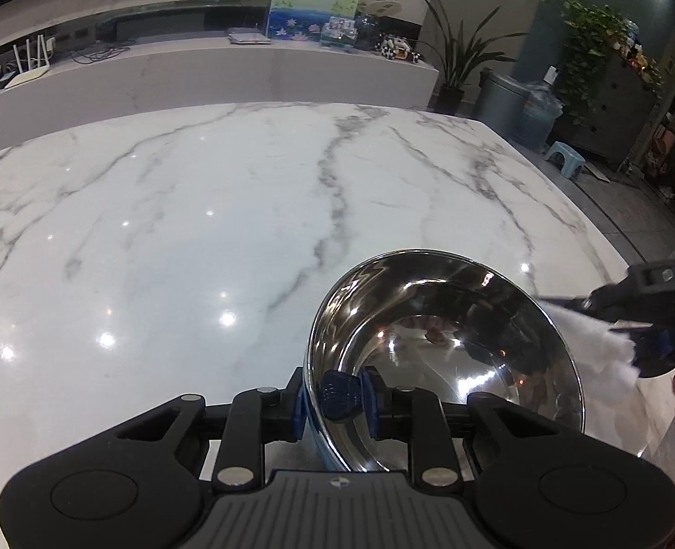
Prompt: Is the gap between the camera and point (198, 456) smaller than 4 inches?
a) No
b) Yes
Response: b

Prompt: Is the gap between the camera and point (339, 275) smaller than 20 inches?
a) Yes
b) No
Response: a

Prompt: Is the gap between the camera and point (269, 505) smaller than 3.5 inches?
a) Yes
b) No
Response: a

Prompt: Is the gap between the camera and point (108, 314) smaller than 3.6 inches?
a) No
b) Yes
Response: a

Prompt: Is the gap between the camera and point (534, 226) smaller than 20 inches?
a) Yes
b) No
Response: a

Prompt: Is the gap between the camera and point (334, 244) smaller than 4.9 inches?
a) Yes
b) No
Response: b

